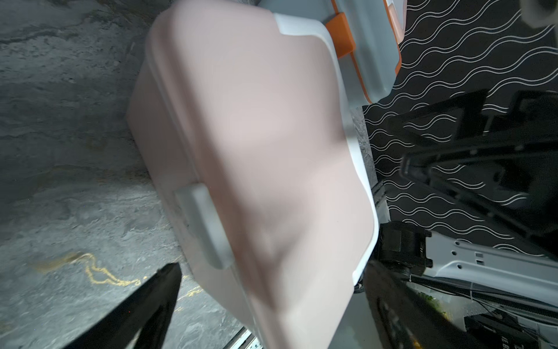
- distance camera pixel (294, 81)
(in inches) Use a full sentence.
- Pixel (294, 81) appears at a camera distance of 4.9 inches.
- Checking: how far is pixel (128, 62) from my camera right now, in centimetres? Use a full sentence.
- Relative to the camera, pixel (128, 62) sits at a depth of 19.8 centimetres.
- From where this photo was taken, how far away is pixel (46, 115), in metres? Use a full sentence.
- The estimated depth of pixel (46, 115) from the camera is 0.156 metres.
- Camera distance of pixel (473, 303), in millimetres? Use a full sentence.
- From the lens, pixel (473, 303) is about 546 millimetres away.
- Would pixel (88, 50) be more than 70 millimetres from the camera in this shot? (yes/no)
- Yes
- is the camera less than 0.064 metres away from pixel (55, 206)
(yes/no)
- No
